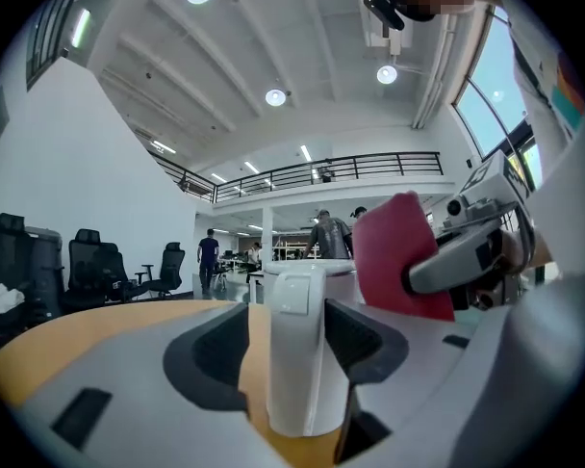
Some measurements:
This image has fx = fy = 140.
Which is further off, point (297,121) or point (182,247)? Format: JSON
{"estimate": "point (297,121)"}

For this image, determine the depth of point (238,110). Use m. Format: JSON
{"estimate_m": 4.47}

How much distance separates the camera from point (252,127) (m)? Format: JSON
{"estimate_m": 5.06}

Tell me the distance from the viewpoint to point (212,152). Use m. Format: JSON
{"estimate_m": 5.76}

